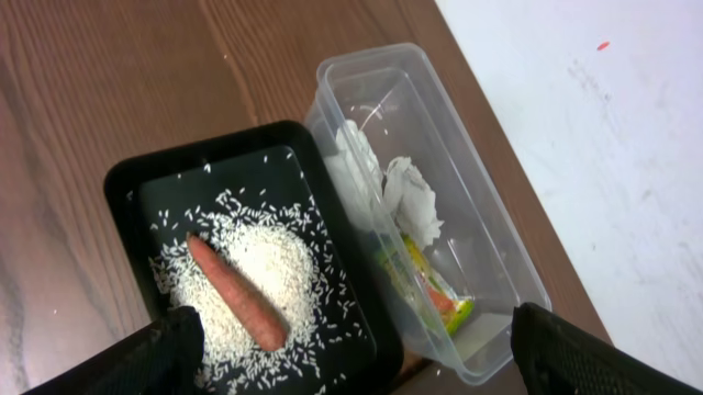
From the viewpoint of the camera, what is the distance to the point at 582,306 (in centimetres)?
51.6

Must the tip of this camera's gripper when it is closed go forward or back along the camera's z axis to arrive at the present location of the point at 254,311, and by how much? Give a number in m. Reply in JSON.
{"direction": "forward", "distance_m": 0.217}

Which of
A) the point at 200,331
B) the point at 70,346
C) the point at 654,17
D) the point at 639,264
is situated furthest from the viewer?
the point at 639,264

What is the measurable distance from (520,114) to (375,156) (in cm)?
25.7

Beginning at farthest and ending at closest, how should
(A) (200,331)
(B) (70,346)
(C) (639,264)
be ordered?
(C) (639,264) > (B) (70,346) > (A) (200,331)

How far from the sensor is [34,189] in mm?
295

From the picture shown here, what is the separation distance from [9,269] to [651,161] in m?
0.631

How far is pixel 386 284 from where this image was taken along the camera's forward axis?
37.3 cm

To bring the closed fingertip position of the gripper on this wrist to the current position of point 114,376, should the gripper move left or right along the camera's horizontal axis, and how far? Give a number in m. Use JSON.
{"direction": "left", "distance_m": 0.041}

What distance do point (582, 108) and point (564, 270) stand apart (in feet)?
0.767

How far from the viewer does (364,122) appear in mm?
444

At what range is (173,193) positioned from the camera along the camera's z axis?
334 millimetres

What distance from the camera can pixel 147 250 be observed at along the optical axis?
314 mm

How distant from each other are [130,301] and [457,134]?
0.349m

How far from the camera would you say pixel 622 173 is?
43.3cm

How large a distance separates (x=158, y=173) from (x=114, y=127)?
0.062m

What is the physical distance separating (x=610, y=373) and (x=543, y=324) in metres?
0.021

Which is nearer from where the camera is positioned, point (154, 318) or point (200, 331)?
point (200, 331)

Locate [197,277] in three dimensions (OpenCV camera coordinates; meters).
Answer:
(-0.143, 0.072, 0.324)

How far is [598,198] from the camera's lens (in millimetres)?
466

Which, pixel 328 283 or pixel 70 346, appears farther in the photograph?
pixel 328 283

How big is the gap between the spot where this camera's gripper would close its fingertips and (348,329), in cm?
28.9

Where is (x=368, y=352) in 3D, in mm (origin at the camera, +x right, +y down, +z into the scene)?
(15, 161, 369)

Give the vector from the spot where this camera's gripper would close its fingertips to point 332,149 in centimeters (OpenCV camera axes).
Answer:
(-2.0, -8.1, 25.2)

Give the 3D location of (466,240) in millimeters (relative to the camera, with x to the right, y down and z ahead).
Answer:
(129, 49, 412)

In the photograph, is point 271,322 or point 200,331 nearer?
point 200,331

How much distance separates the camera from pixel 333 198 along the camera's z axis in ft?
1.238
